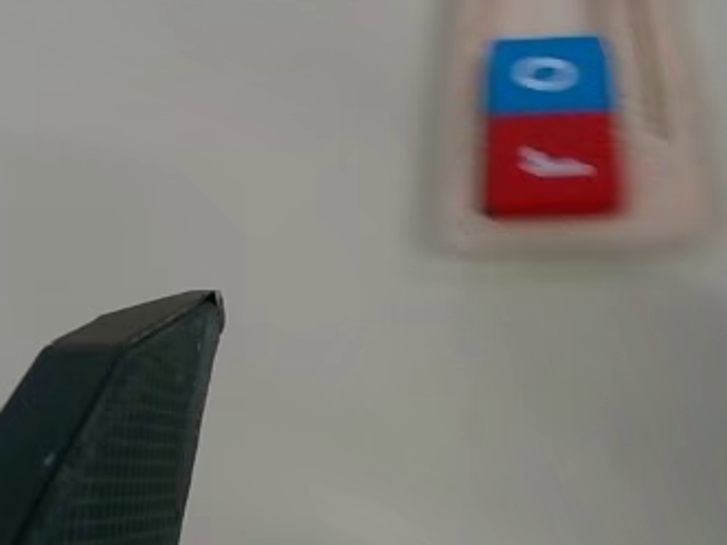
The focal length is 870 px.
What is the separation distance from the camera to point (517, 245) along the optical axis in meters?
0.20

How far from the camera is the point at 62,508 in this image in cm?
6.4

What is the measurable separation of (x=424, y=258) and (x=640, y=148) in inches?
2.46

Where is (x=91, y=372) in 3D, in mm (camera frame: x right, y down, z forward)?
(-22, 8, 73)

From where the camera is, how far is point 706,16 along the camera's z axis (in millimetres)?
242

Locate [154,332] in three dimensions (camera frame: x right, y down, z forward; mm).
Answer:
(-19, 6, 83)

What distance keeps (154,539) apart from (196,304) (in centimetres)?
2.6

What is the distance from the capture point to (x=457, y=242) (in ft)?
0.68

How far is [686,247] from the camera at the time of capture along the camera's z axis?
0.627 ft

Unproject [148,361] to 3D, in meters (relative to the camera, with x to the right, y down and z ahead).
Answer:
(-0.019, 0.008, 0.080)

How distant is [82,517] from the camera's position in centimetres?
6.7

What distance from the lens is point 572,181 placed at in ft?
0.67

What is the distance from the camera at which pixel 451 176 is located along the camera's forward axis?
222 millimetres

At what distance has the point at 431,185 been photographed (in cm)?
22.2

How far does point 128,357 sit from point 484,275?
0.433 feet
